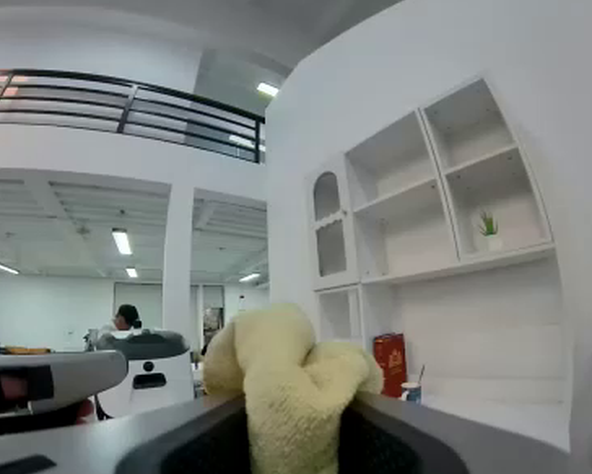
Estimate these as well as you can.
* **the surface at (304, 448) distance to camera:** 0.067 m.
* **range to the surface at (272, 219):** 2.407 m.
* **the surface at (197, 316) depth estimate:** 4.418 m.
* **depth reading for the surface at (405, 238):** 1.105 m.
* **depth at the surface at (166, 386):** 0.994 m.
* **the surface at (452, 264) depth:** 0.705 m.
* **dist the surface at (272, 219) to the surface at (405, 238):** 1.511 m.
